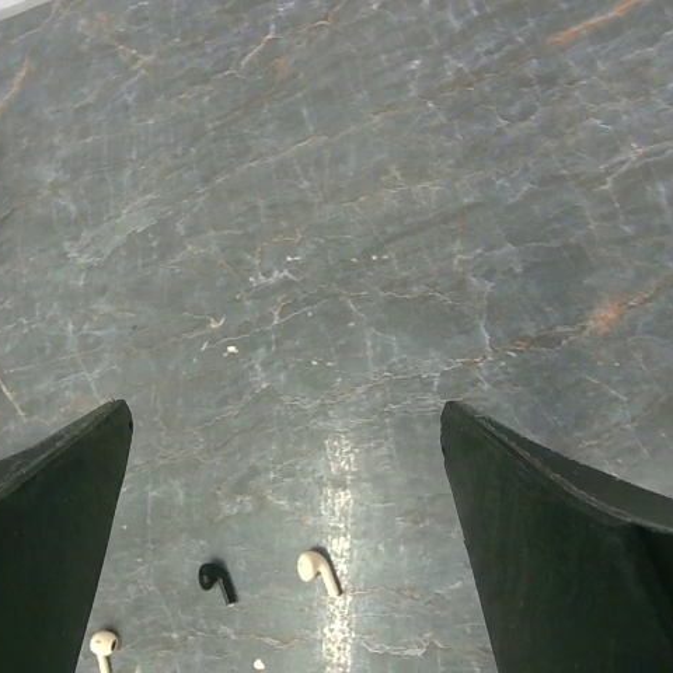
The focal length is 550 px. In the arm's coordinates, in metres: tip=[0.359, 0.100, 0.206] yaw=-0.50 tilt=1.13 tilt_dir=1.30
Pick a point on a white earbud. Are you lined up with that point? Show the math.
White earbud: pixel (311, 561)
Spot straight below the gripper: (432, 434)
Error right in the picture ≈ -0.075 m
Error up in the picture ≈ -0.074 m
Picture right, in the arm's axes = (cos(yaw), sin(yaw)) = (cos(-0.50), sin(-0.50)) = (0.878, -0.479)
Picture up, in the arm's axes = (-sin(yaw), cos(yaw)) = (0.479, 0.878)
Move = error right × picture right + error up × picture up = -0.075 × (0.878, -0.479) + (-0.074) × (0.479, 0.878) = (-0.101, -0.029) m
Target = tip + move = (0.359, 0.100) + (-0.101, -0.029) = (0.258, 0.071) m
Distance to move = √((-0.101)² + (-0.029)²) = 0.105 m
Lined up (within 0.02 m)? 0.105 ≥ 0.02, so no
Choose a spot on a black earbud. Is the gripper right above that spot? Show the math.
Black earbud: pixel (212, 574)
Spot straight below the gripper: (432, 434)
Error right in the picture ≈ -0.146 m
Error up in the picture ≈ -0.087 m
Picture right, in the arm's axes = (cos(yaw), sin(yaw)) = (cos(-0.50), sin(-0.50)) = (0.878, -0.479)
Picture up, in the arm's axes = (-sin(yaw), cos(yaw)) = (0.479, 0.878)
Move = error right × picture right + error up × picture up = -0.146 × (0.878, -0.479) + (-0.087) × (0.479, 0.878) = (-0.170, -0.006) m
Target = tip + move = (0.359, 0.100) + (-0.170, -0.006) = (0.189, 0.094) m
Distance to move = √((-0.170)² + (-0.006)²) = 0.170 m
Lined up (within 0.02 m)? 0.170 ≥ 0.02, so no
